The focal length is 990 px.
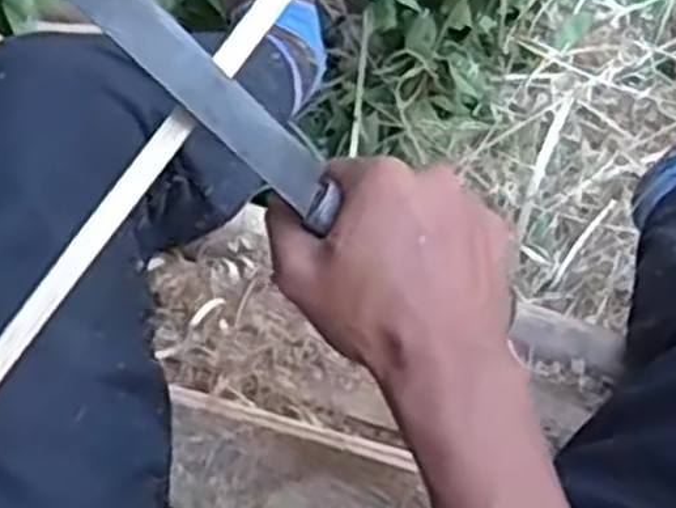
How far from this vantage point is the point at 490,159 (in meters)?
1.14

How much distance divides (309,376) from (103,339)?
0.536 feet

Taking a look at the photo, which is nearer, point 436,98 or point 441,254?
point 441,254

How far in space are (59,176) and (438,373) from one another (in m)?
0.19

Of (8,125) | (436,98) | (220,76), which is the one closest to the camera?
(220,76)

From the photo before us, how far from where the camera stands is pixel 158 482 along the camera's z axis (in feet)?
1.49

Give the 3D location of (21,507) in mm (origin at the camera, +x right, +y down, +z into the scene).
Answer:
(-125, 100, 410)

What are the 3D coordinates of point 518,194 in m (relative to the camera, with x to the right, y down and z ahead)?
(0.212, -0.070, 1.141)

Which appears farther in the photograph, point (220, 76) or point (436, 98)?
point (436, 98)

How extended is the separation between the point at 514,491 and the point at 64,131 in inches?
9.56

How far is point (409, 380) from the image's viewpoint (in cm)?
38.6

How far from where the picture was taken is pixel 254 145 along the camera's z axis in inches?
15.62

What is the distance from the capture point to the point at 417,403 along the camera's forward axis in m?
0.38

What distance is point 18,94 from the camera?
1.463 feet

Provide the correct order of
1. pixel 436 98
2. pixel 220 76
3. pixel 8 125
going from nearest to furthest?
pixel 220 76 < pixel 8 125 < pixel 436 98

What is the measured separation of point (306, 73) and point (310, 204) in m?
0.43

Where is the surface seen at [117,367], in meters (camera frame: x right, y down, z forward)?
(-0.097, 0.049, 0.448)

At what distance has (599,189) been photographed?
115.5 cm

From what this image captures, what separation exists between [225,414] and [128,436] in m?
0.06

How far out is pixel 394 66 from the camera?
3.508ft

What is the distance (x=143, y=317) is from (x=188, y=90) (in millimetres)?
147

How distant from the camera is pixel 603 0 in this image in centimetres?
117.6

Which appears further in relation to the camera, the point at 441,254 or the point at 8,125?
the point at 8,125
